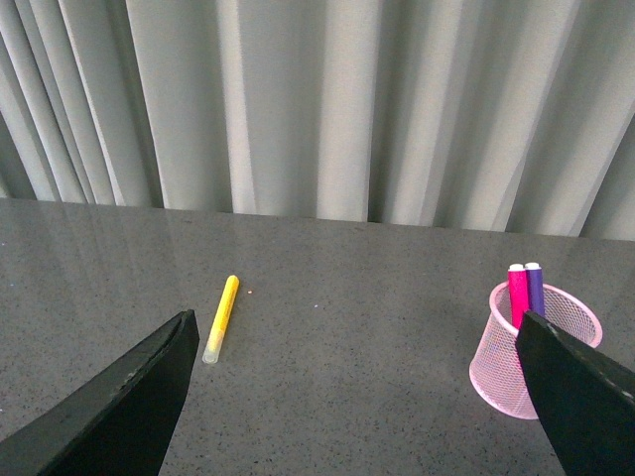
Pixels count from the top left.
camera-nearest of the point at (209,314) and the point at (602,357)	The point at (602,357).
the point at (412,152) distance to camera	60.9 cm.
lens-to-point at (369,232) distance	65.0 cm.
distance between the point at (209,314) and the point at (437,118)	41.4 cm.
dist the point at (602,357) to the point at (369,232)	57.1 cm.
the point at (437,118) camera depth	57.2 cm.
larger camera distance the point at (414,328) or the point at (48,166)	The point at (48,166).
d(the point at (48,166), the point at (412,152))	60.4 cm.
